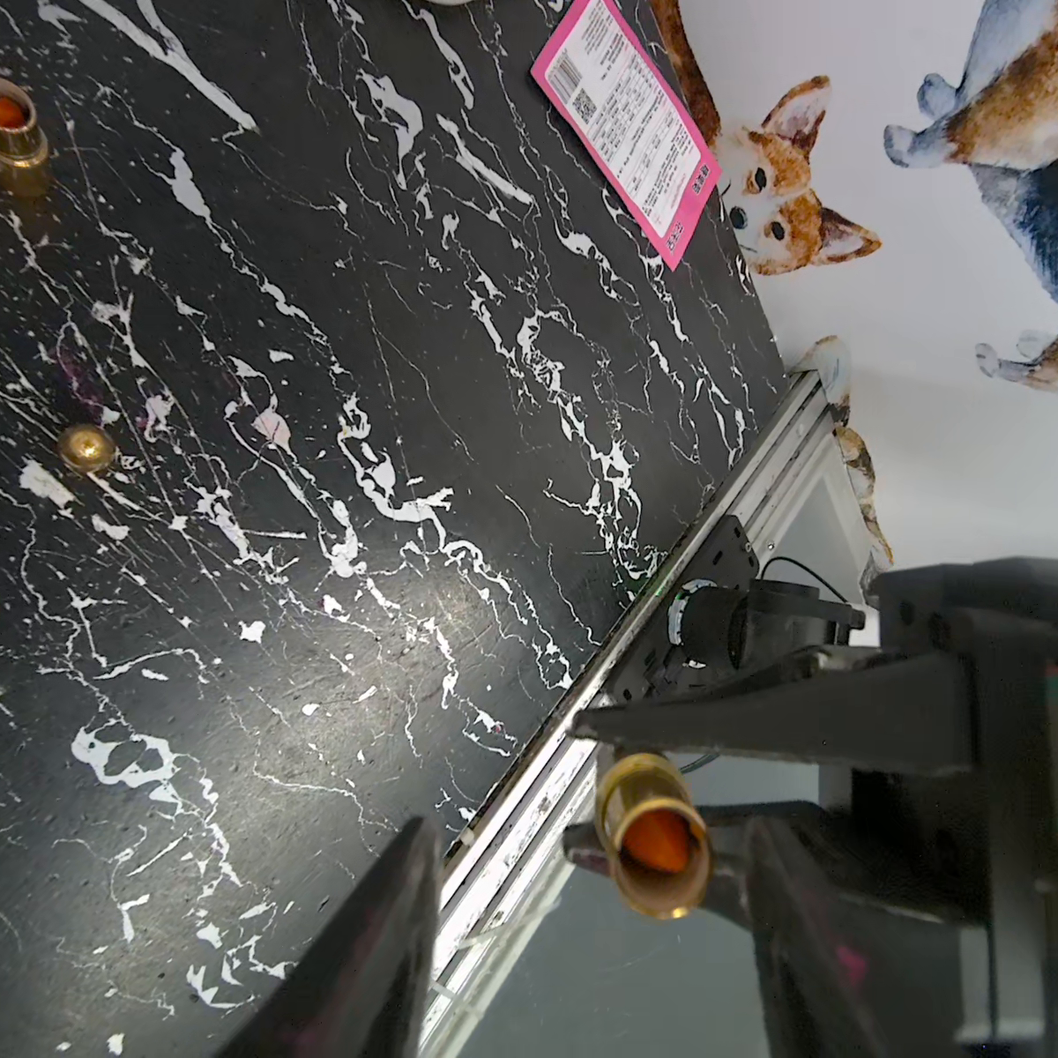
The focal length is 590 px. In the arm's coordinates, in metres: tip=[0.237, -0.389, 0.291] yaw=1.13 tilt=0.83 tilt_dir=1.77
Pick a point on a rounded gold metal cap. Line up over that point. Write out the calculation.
Rounded gold metal cap: pixel (84, 446)
Where the gripper would land: (247, 619)
Gap right in the picture ~ -0.062 m
Gap up in the picture ~ 0.076 m
Picture right, in the arm's axes = (cos(yaw), sin(yaw)) = (cos(1.13), sin(1.13)) = (0.427, 0.904)
Picture up, in the arm's axes = (-sin(yaw), cos(yaw)) = (-0.904, 0.427)
Move = gap right * picture right + gap up * picture up = -0.062 * (0.427, 0.904) + 0.076 * (-0.904, 0.427) = (-0.095, -0.024) m
Goal = tip + move = (0.237, -0.389) + (-0.095, -0.024) = (0.142, -0.413) m
Distance to move = sqrt((-0.095)**2 + (-0.024)**2) = 0.098 m
Lined up already (within 0.02 m)? 0.098 >= 0.02, so no
